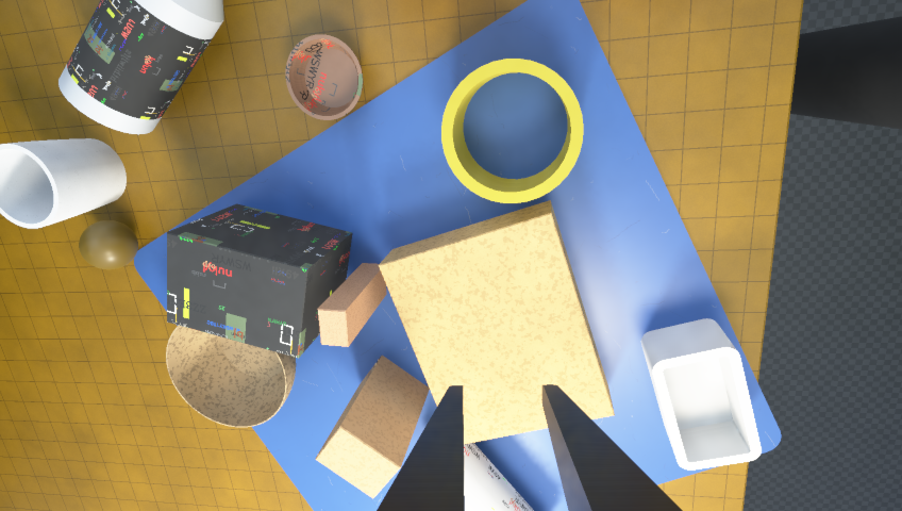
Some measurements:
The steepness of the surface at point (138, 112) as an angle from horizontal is 64 deg.
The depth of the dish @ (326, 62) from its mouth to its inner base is 1.4 cm.
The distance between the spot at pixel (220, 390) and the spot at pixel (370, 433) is 18.2 cm.
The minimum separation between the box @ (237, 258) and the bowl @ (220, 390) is 0.4 cm.
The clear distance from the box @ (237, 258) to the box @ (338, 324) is 1.2 cm.
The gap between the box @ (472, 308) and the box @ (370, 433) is 1.7 cm.
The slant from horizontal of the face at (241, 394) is 60 deg.
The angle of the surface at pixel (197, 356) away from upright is 26 deg.
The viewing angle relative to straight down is 21 deg.
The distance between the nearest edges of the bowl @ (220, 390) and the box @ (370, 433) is 4.9 cm.
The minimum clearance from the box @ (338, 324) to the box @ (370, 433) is 5.9 cm.
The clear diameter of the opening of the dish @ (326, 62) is 5.2 cm.
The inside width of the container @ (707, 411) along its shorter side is 4.5 cm.
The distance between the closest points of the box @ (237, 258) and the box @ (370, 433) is 5.5 cm.
